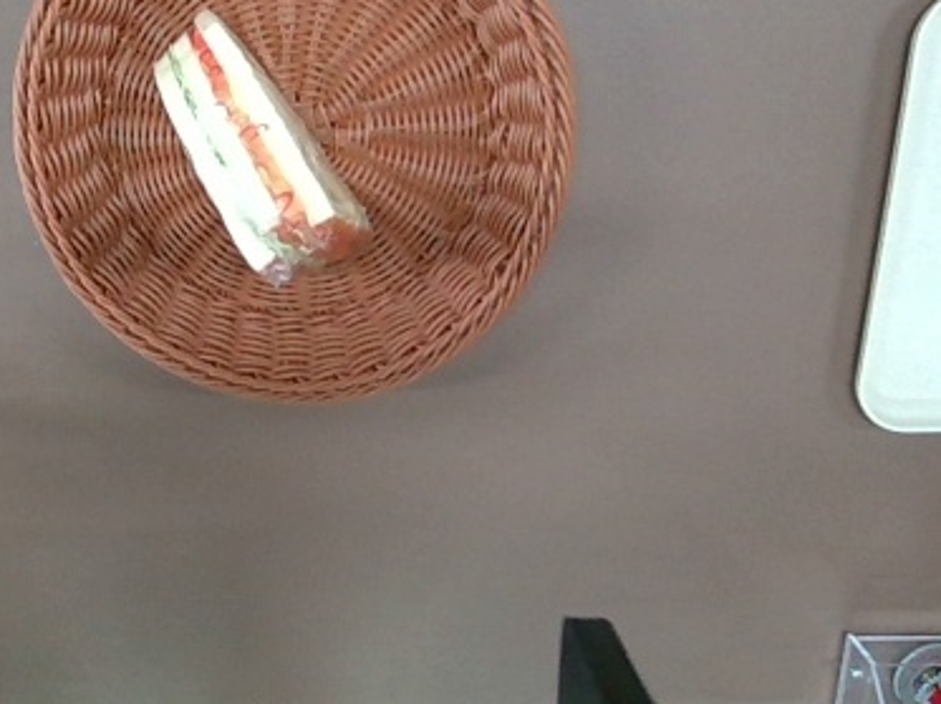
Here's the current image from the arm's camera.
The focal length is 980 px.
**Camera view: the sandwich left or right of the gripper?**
left

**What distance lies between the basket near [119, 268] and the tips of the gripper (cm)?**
42.1 cm

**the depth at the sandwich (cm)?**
47.4 cm

